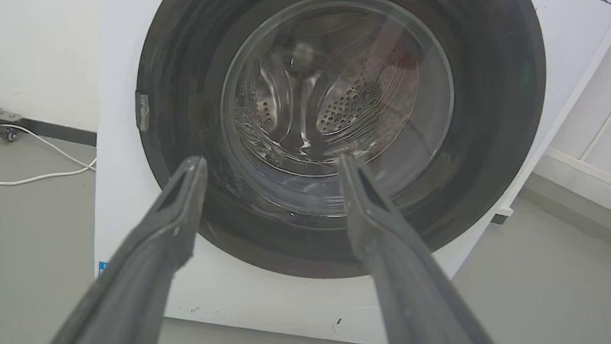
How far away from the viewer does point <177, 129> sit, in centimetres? I'd say 40.9cm.
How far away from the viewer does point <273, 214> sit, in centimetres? I'd say 49.8cm.
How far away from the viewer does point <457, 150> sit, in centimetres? I'd say 46.4cm.
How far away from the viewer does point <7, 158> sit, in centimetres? I'd say 89.2cm.
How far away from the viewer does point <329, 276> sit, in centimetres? I'd say 53.2cm.
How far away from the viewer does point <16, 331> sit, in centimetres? I'd say 54.7cm.
